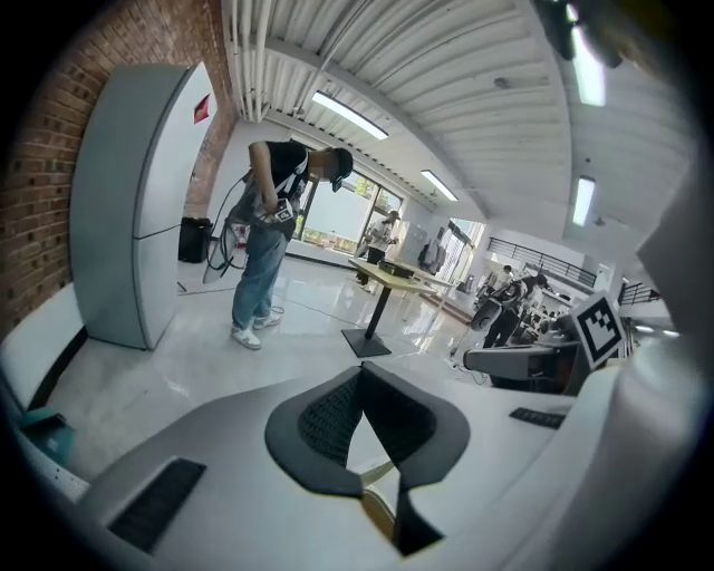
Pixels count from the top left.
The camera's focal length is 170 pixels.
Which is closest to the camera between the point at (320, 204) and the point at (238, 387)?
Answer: Of the point at (320, 204) and the point at (238, 387), the lower depth value goes to the point at (238, 387).
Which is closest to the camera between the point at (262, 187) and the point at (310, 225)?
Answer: Of the point at (262, 187) and the point at (310, 225), the lower depth value goes to the point at (262, 187).
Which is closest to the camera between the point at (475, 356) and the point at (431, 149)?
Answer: Of the point at (475, 356) and the point at (431, 149), the lower depth value goes to the point at (475, 356).
